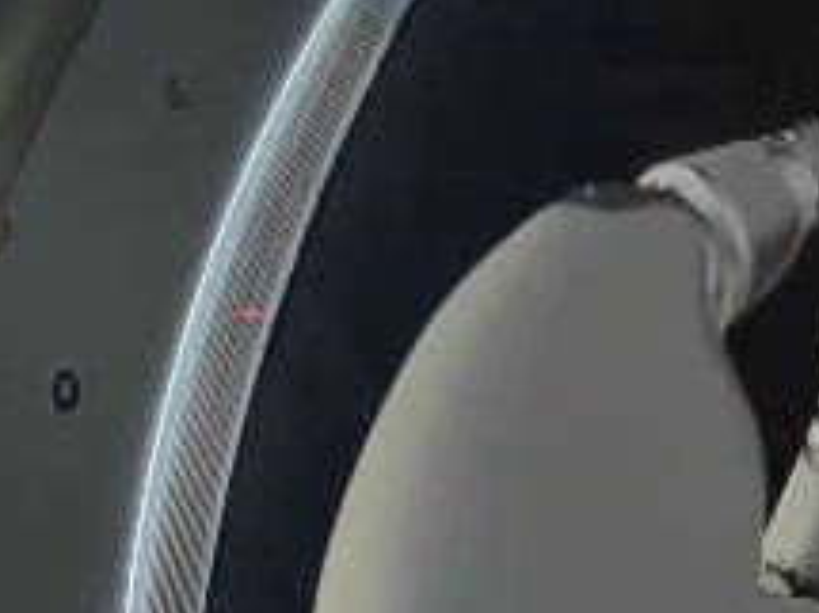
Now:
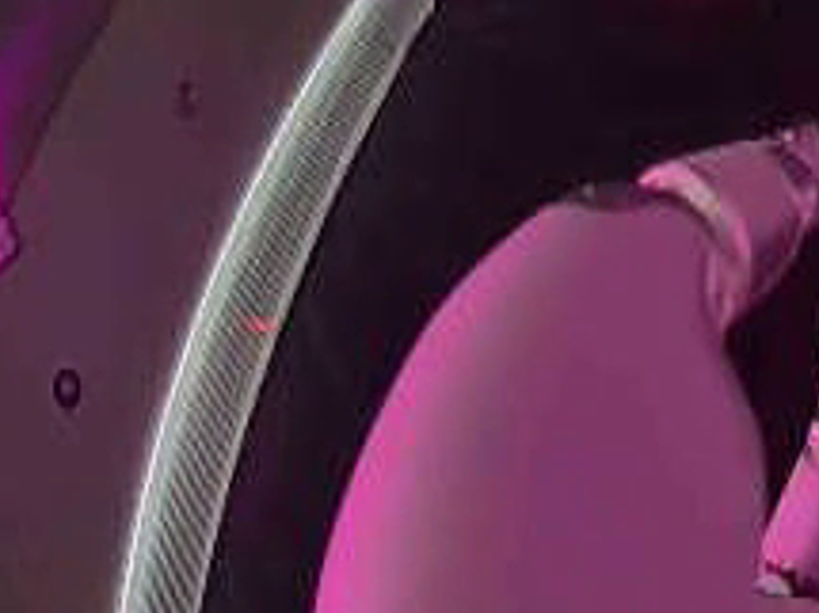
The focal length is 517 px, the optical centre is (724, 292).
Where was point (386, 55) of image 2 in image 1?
[374, 36]
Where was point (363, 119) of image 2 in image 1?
[353, 104]
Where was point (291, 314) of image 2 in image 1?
[286, 302]
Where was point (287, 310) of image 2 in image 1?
[282, 298]
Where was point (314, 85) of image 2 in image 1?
[302, 72]
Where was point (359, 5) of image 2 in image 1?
out of view
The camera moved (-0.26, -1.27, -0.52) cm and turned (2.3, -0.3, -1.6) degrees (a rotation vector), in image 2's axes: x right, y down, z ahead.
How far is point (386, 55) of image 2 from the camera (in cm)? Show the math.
Same point in image 1: (374, 36)
Lens distortion: too large to triangulate
Estimated depth: about 120.5 cm
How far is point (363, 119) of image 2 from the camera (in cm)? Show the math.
Same point in image 1: (353, 104)
Lens distortion: too large to triangulate
Estimated depth: about 115.4 cm
